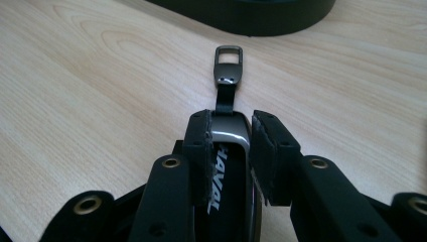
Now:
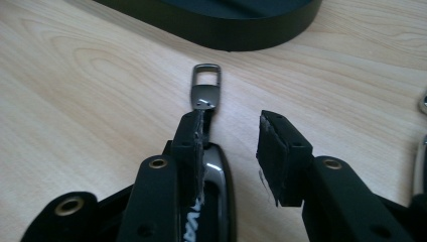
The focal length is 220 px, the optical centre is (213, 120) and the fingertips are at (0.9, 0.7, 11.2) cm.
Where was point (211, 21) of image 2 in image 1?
[232, 5]
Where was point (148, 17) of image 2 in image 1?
[171, 4]
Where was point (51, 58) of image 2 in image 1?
[80, 39]
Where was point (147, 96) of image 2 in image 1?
[171, 73]
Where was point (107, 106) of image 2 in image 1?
[133, 81]
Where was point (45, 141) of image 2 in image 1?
[74, 111]
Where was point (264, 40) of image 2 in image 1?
[283, 26]
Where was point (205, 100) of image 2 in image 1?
[227, 77]
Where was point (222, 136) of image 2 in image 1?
[244, 108]
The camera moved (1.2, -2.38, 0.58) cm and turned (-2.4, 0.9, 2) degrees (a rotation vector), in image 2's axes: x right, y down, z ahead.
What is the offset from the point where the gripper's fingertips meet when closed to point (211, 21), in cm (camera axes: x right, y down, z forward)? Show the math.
In image 1: (232, 5)
Lens distortion: small
Corrected for the turn = (232, 5) rotated by (2.4, -0.9, -2) degrees = (225, -7)
Disparity in y = -7 - 21 = -28 px
Pixels from centre = -7 - 120 = -127 px
Depth = (focal length * move down - pixels from centre * move ahead) / disparity = (220 * (-2.38) - (-127) * 0.58) / (-28) = (-523.6 - (-73.66)) / (-28) = -449.94 / (-28) = 16.1 cm
Right of the camera = (x - centre x) * depth / focal length = (211 - 213) * 16.1 / 220 = -0.1 cm
Down from the camera = (y - centre y) * depth / focal length = (21 - 120) * 16.1 / 220 = -7.2 cm
From the fingertips = (right, down, depth) - fingertips = (-0.1, -7.2, 16.1) - (0.9, 0.7, 11.2) = (-1.0, -7.9, 4.9) cm
Between the fingers? no
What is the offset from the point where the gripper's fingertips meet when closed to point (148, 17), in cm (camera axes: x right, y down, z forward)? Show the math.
In image 1: (171, 4)
Lens distortion: small
Corrected for the turn = (171, 4) rotated by (2.4, -0.9, -2) degrees = (162, -7)
Disparity in y = -7 - 17 = -24 px
Pixels from centre = -7 - 120 = -127 px
Depth = (focal length * move down - pixels from centre * move ahead) / disparity = (220 * (-2.38) - (-127) * 0.58) / (-24) = (-523.6 - (-73.66)) / (-24) = -449.94 / (-24) = 18.7 cm
Right of the camera = (x - centre x) * depth / focal length = (148 - 213) * 18.7 / 220 = -5.5 cm
Down from the camera = (y - centre y) * depth / focal length = (17 - 120) * 18.7 / 220 = -8.8 cm
From the fingertips = (right, down, depth) - fingertips = (-5.5, -8.8, 18.7) - (0.9, 0.7, 11.2) = (-6.4, -9.5, 7.5) cm
Between the fingers? no
